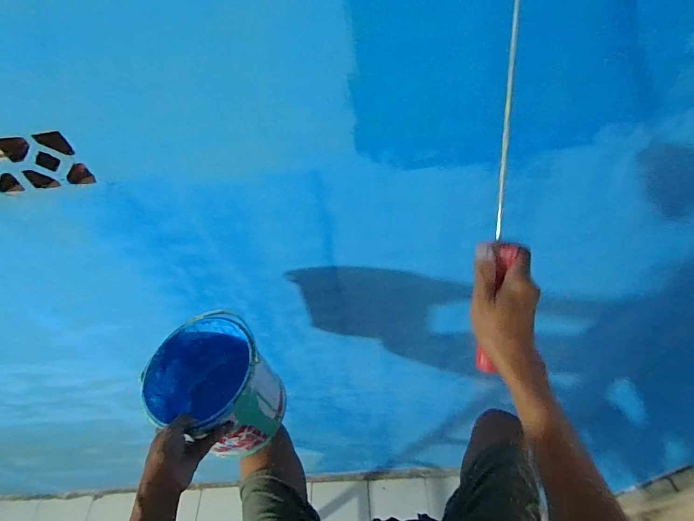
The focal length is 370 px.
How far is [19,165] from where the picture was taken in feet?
1.914

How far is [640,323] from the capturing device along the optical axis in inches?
44.76

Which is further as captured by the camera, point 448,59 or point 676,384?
point 676,384

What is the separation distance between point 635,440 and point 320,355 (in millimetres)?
1095

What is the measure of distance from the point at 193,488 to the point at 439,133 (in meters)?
2.434

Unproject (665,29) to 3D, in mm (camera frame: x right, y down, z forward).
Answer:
(406, -295, 477)

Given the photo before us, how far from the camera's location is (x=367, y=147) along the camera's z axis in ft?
1.909

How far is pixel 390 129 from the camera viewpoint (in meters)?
0.561

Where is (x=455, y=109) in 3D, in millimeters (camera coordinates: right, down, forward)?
(156, -217, 536)

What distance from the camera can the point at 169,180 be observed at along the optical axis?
0.646 meters

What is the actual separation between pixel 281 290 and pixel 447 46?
593 mm

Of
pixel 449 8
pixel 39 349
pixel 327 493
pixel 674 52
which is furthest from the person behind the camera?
pixel 327 493

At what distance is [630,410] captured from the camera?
1236 millimetres

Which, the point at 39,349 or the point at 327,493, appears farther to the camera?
the point at 327,493

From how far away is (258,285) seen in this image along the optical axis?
85.2 centimetres

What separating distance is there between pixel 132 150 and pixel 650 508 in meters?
1.848

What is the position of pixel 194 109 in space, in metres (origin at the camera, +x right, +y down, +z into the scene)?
(-0.239, -0.235, 0.585)

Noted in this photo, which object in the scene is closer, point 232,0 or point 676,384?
point 232,0

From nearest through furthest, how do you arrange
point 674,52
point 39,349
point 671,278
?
point 674,52 < point 671,278 < point 39,349

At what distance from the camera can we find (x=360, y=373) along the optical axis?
123.8cm

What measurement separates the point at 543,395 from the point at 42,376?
1593mm

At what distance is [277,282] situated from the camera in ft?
2.790

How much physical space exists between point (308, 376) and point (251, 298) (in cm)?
44.0
